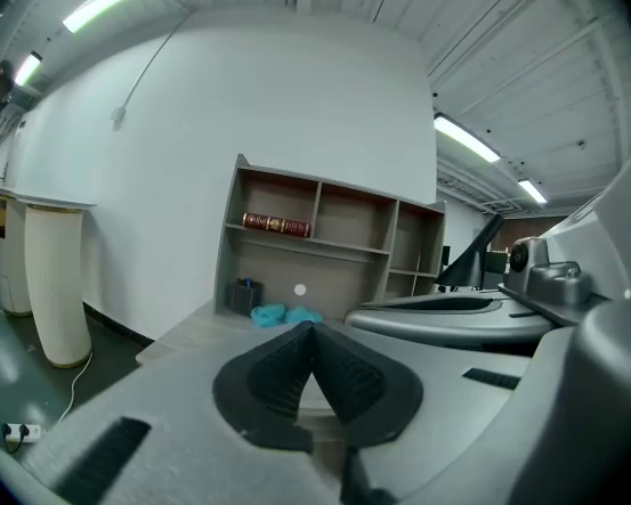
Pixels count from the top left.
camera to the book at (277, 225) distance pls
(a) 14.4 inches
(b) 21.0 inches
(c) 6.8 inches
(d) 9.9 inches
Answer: b
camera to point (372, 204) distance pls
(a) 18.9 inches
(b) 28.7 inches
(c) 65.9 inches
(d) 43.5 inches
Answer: b
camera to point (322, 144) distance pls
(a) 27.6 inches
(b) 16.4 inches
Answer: a
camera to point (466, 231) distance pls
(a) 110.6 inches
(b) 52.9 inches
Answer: a
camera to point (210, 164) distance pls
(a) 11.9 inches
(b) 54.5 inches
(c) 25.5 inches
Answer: c
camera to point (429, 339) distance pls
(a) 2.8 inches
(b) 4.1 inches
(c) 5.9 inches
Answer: a
